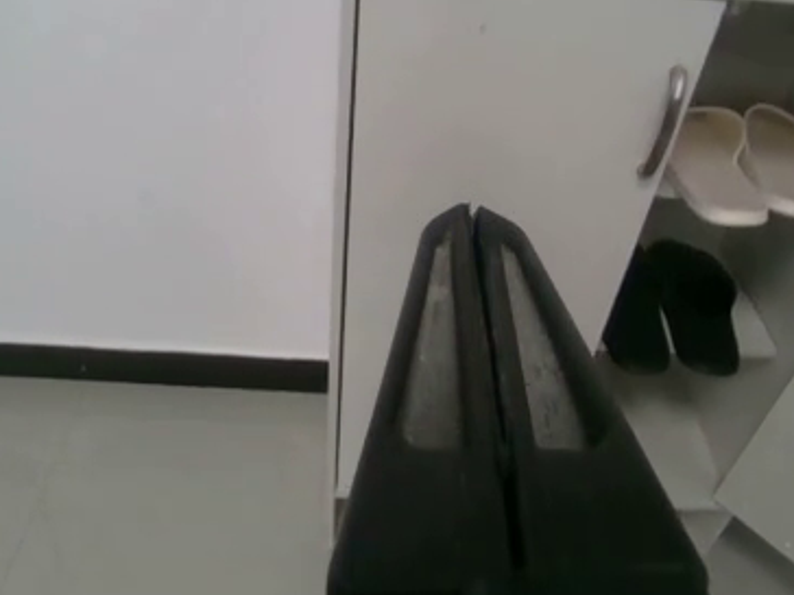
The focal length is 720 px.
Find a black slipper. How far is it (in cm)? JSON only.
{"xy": [694, 284], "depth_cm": 76.4}
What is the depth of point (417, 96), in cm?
45.2
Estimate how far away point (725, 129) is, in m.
0.614
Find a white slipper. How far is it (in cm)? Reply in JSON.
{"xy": [788, 144], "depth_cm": 62.2}
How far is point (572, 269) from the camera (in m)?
0.556
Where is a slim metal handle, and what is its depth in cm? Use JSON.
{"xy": [651, 164], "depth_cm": 49.1}
